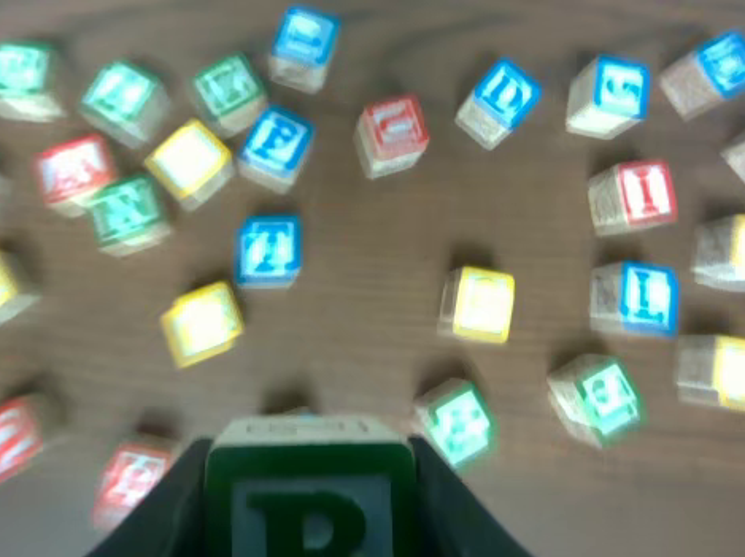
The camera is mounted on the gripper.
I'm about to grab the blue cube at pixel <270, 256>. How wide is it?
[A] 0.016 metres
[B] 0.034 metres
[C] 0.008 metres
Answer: [B]
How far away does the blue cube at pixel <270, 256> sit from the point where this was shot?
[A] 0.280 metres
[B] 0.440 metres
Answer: [A]
